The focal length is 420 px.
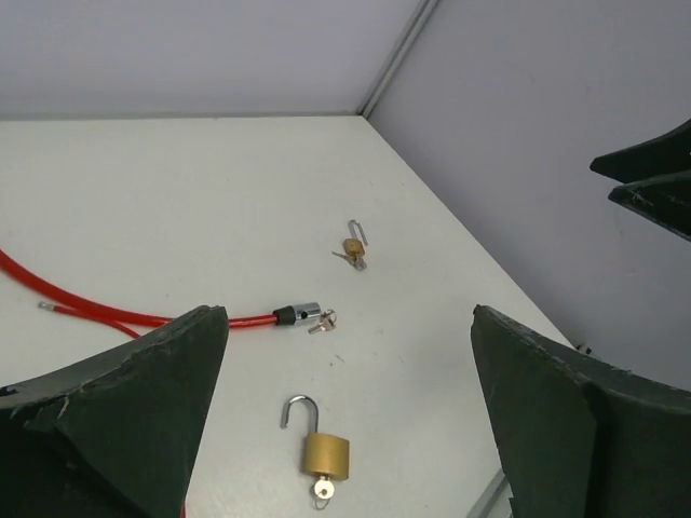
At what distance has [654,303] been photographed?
2.487 ft

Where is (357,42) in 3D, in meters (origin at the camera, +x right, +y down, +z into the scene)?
(0.024, -0.448, 0.854)

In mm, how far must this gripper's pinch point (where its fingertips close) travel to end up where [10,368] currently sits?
373

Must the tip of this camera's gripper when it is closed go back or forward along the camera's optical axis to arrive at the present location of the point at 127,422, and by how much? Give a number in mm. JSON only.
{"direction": "back", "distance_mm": 64}

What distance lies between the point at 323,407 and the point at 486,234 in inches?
23.59

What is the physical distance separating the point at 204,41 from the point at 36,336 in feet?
1.575

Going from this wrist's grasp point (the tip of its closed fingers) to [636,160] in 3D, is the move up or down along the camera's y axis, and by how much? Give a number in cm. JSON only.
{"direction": "up", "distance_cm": 12.7}

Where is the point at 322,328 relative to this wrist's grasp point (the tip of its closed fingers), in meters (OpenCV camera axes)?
(-0.031, 0.068, 0.408)

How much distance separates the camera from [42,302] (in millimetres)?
412

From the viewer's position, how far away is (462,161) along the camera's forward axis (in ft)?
3.039

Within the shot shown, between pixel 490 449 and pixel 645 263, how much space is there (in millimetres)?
464

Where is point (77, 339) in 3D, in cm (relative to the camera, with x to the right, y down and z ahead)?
(-26.1, 7.4, 40.7)

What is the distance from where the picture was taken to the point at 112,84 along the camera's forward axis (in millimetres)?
599

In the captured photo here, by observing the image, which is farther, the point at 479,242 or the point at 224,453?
the point at 479,242

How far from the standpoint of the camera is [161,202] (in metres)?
0.562

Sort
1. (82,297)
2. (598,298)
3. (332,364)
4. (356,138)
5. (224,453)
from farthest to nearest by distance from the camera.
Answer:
1. (356,138)
2. (598,298)
3. (332,364)
4. (82,297)
5. (224,453)

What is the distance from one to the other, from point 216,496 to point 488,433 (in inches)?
14.68

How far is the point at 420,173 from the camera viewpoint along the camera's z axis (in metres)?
0.991

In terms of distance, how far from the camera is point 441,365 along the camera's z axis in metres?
0.620

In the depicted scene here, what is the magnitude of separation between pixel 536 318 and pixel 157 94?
77.7 centimetres

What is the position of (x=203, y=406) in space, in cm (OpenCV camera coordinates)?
(-4.3, 4.4, 12.9)

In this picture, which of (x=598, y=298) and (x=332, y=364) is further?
(x=598, y=298)

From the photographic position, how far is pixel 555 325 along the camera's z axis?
2.900ft

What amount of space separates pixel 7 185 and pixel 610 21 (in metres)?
0.910

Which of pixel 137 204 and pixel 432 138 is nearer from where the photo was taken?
pixel 137 204

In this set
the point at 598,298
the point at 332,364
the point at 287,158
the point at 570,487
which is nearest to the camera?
the point at 570,487

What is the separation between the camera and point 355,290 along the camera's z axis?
0.630m
